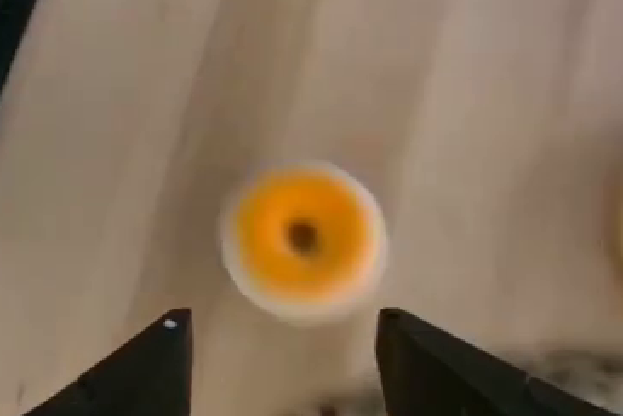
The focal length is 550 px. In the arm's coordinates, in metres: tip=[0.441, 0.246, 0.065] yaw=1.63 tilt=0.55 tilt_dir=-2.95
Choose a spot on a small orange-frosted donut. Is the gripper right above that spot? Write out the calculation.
Small orange-frosted donut: pixel (302, 241)
Spot straight below the gripper: (294, 342)
Offset right in the image ≈ 0.003 m
Offset up in the image ≈ 0.028 m
Image right, in the arm's axes = (cos(yaw), sin(yaw)) = (cos(1.63), sin(1.63)) = (-0.059, 0.998)
Image up, in the arm's axes = (-sin(yaw), cos(yaw)) = (-0.998, -0.059)
Move = offset right × image right + offset up × image up = 0.003 × (-0.059, 0.998) + 0.028 × (-0.998, -0.059) = (-0.028, 0.001) m
Goal = tip + move = (0.441, 0.246) + (-0.028, 0.001) = (0.413, 0.247) m
Length of the move = √((-0.028)² + 0.001²) = 0.028 m
Lined up (within 0.02 m)? 0.028 ≥ 0.02, so no
